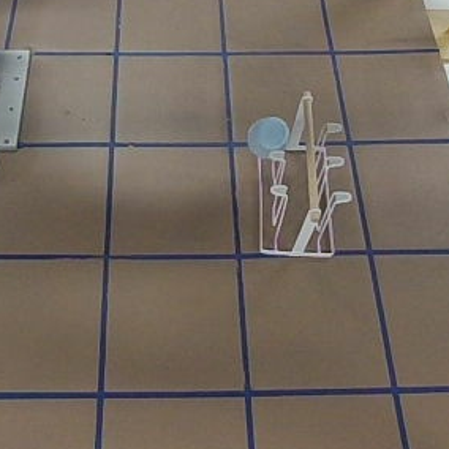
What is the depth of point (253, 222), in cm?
109.0
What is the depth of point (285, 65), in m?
1.277
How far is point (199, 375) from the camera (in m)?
0.959
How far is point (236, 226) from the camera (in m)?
1.089
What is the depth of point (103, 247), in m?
1.069
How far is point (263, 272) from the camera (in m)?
1.046
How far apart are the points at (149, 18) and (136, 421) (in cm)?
86.4
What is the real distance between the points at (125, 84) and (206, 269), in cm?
44.7
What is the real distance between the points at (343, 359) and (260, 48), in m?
0.683
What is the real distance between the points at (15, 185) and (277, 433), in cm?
64.6
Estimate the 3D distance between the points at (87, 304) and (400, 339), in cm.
53.5
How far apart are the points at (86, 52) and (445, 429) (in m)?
0.988
